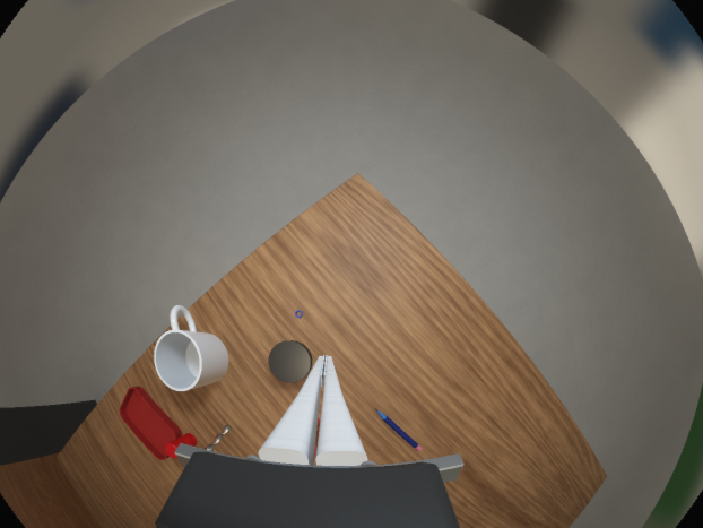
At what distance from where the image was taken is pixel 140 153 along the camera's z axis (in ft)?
3.995

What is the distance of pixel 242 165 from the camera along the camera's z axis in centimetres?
118.7

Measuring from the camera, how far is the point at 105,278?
0.976m

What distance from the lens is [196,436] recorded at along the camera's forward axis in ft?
0.910

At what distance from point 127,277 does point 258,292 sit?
1.211 m

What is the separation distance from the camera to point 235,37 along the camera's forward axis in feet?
5.462

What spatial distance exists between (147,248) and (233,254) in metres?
0.528

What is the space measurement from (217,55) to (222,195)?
1.649 m

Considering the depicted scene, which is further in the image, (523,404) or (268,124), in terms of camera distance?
(268,124)

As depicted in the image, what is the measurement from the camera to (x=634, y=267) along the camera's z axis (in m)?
1.163

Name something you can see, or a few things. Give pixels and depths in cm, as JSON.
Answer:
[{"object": "cylinder", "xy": [289, 361], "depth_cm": 30.2}, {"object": "tray", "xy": [148, 422], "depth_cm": 27.1}, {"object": "mug", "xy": [184, 355], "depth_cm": 30.6}, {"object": "pen", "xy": [399, 431], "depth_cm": 29.3}]

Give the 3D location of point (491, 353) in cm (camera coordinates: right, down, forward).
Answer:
(20.9, 13.3, 33.5)

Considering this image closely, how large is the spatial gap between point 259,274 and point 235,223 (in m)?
0.863

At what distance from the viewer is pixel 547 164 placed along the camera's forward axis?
1.330 meters

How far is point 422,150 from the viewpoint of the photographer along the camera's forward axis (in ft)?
4.136

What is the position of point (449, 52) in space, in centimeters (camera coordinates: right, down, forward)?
(87.6, -189.3, 166.8)

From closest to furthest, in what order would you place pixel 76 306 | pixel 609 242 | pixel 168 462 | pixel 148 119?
1. pixel 168 462
2. pixel 76 306
3. pixel 609 242
4. pixel 148 119

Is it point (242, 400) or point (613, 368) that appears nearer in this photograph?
point (242, 400)
